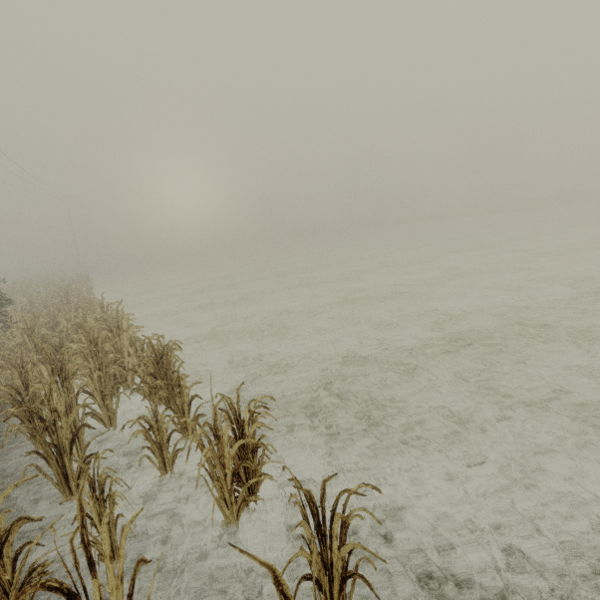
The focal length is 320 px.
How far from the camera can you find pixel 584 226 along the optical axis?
73.5 ft

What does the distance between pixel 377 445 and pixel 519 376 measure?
315 centimetres

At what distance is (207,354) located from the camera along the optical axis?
909cm

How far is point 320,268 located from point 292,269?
245 centimetres

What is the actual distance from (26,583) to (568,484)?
5480 millimetres

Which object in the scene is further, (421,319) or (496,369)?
(421,319)

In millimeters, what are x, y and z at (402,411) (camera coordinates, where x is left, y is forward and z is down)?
(-1672, 5248, 1817)

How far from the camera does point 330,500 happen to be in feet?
12.4

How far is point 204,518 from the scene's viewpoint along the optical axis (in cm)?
380

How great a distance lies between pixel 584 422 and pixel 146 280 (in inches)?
1360

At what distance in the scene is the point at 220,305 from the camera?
15204 mm

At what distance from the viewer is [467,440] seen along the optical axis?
442cm

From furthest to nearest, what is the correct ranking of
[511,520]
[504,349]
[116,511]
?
[504,349]
[116,511]
[511,520]

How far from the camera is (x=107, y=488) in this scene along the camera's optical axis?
14.6 feet

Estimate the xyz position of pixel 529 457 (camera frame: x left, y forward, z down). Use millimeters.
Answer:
(-2851, 3983, 1959)

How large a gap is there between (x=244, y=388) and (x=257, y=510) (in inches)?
127

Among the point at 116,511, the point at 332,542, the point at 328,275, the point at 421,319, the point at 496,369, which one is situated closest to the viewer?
the point at 332,542

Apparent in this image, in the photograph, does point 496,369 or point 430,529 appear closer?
point 430,529

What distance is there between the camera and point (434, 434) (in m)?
4.63

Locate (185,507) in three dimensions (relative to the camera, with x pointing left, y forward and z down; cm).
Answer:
(141, 398, 256)

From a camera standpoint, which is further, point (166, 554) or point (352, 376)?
point (352, 376)
